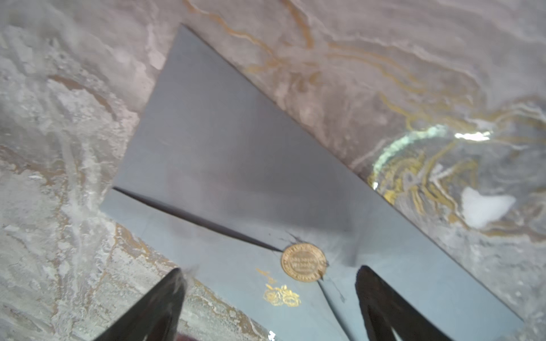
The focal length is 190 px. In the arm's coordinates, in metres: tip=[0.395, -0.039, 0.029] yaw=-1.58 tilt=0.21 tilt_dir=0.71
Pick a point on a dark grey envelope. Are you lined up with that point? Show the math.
Dark grey envelope: at (236, 162)
Going straight down, the gripper lands at: (275, 250)
Gap right in the image: about -0.019 m
Gap up in the image: about 0.050 m
Image right, in the arm's axes = (cos(yaw), sin(yaw)) = (cos(-1.58), sin(-1.58)) = (-0.009, -1.000)
Image up, in the arm's axes = (-sin(yaw), cos(yaw)) = (1.000, -0.009)
Move = gap right * image right + gap up * image up = -0.019 * (-0.009, -1.000) + 0.050 * (1.000, -0.009) = (0.050, 0.019) m
New position = tip + move = (0.395, -0.039) + (0.050, 0.019) = (0.445, -0.020) m
Distance to move = sqrt(0.050^2 + 0.019^2) = 0.053 m
Lined up (within 0.02 m)? 0.053 >= 0.02, so no
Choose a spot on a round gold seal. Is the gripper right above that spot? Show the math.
Round gold seal: at (304, 263)
Going straight down, the gripper lands at: (275, 250)
Gap right in the image: about 0.017 m
Gap up in the image: about -0.006 m
Image right, in the arm's axes = (cos(yaw), sin(yaw)) = (cos(-1.58), sin(-1.58)) = (-0.009, -1.000)
Image up, in the arm's axes = (-sin(yaw), cos(yaw)) = (1.000, -0.009)
Move = gap right * image right + gap up * image up = 0.017 * (-0.009, -1.000) + (-0.006) * (1.000, -0.009) = (-0.006, -0.017) m
New position = tip + move = (0.395, -0.039) + (-0.006, -0.017) = (0.389, -0.056) m
Distance to move = sqrt((-0.006)^2 + (-0.017)^2) = 0.018 m
Lined up (within 0.02 m)? 0.018 < 0.02, so yes
